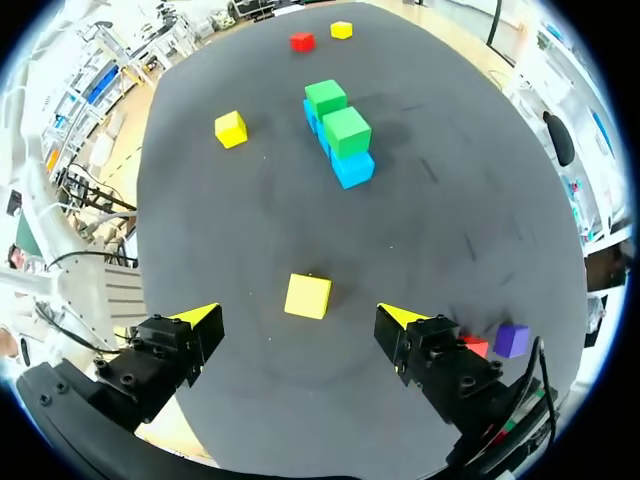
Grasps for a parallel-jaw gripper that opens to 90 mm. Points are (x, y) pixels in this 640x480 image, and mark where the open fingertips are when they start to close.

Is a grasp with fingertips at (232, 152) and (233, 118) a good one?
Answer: Yes

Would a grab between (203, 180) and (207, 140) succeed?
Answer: No

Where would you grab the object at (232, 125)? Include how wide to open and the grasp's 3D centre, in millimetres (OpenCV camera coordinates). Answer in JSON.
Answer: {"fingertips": [[217, 141], [253, 125]], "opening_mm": 52, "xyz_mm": [-88, -124, 235]}

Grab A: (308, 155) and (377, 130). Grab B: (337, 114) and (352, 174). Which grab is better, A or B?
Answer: A

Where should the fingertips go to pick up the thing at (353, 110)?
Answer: [[322, 160], [375, 140]]

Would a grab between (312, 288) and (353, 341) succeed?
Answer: No

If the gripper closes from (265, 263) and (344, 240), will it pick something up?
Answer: No

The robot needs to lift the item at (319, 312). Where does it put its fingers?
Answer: [[282, 288], [341, 300]]

